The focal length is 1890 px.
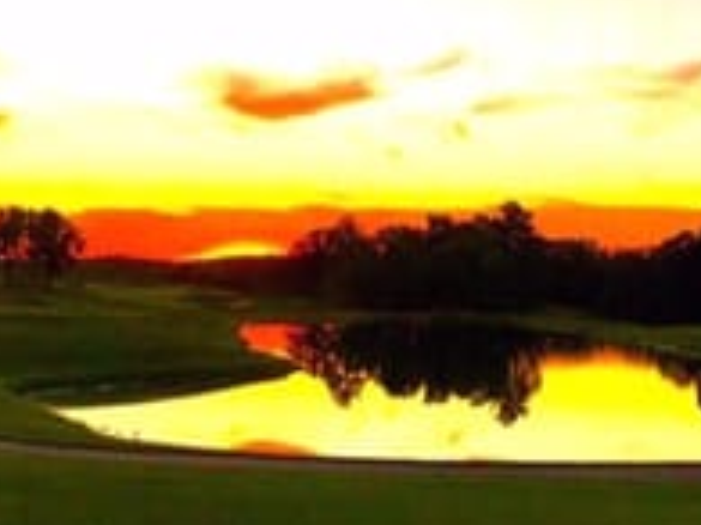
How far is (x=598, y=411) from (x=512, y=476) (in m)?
31.6

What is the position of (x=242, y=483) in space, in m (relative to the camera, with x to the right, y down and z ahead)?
(-1.24, 2.56, 22.07)

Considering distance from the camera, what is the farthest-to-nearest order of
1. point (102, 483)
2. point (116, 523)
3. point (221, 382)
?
point (221, 382)
point (102, 483)
point (116, 523)

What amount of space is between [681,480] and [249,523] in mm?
6637

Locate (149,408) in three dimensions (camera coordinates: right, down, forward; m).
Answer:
(-5.95, 4.34, 57.10)

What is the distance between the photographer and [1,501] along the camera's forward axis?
62.8 feet

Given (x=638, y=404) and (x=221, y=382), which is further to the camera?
(x=221, y=382)

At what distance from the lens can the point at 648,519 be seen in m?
19.6

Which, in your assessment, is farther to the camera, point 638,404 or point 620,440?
point 638,404

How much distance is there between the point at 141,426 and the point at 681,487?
29.4 metres

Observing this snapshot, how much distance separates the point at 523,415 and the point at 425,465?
28.4m

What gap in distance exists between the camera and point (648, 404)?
190 ft

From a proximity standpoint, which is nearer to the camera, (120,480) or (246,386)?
(120,480)

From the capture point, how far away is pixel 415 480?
2284cm

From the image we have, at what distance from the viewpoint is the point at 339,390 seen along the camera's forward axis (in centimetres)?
6576

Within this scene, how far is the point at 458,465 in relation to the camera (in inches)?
1021

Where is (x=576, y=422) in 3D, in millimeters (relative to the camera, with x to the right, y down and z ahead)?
(6094, 4314, 50702)

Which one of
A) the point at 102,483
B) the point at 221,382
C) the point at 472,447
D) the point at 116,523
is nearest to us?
the point at 116,523

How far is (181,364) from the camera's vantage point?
7592cm

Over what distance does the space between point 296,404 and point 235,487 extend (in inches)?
1440

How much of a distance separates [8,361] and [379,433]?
28.0 metres

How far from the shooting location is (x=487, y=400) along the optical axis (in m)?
59.9

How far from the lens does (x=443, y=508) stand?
1990 cm
